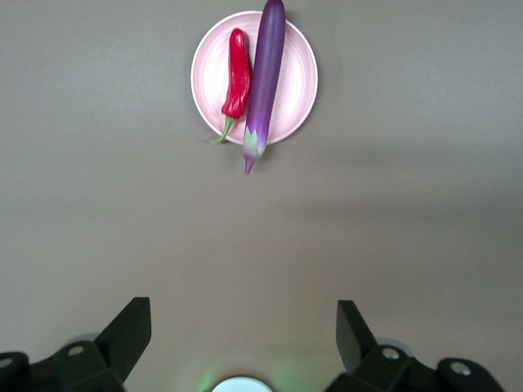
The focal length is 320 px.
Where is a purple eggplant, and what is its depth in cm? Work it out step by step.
Location: (271, 33)
Edge pixels: (251, 85), (276, 88)
Size in the image = √((276 − 251)² + (88 − 85)²) = 25 px
Actual size ≈ 3.6 cm
Depth = focal length × actual size ÷ size in the image = 320 × 3.6 ÷ 25 = 46.1 cm
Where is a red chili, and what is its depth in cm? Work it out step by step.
Location: (240, 69)
Edge pixels: (228, 131), (245, 33)
Size in the image = √((245 − 228)² + (131 − 33)²) = 99 px
Actual size ≈ 14.7 cm
Depth = focal length × actual size ÷ size in the image = 320 × 14.7 ÷ 99 = 47.5 cm
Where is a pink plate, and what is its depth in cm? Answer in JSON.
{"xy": [297, 90], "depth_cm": 51.5}
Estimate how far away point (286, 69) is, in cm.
50.8
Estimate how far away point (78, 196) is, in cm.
57.6
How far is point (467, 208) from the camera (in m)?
0.567
